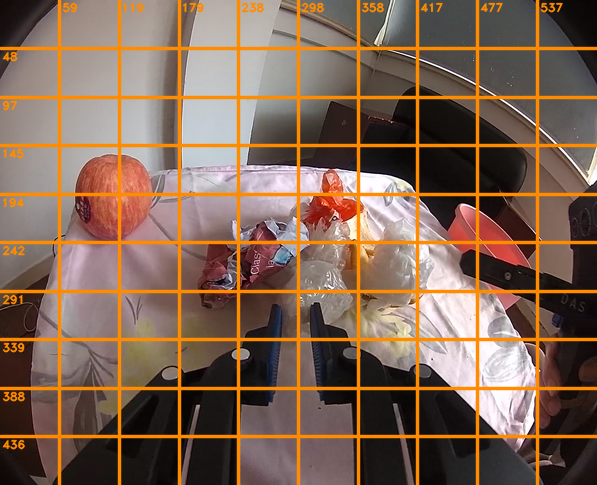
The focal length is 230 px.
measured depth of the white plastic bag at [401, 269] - 15.1 centimetres
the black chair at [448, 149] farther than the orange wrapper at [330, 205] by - 69.3 centimetres
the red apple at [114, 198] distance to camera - 13.8 centimetres
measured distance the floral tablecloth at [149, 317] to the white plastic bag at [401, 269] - 18.2 centimetres
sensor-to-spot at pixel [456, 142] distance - 85.6 centimetres
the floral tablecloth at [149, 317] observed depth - 13.3 centimetres
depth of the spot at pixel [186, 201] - 22.7 centimetres
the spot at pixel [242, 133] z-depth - 73.7 centimetres
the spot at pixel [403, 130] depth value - 94.3 centimetres
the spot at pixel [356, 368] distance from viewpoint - 7.1 centimetres
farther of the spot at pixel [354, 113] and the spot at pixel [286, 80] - the spot at pixel [286, 80]
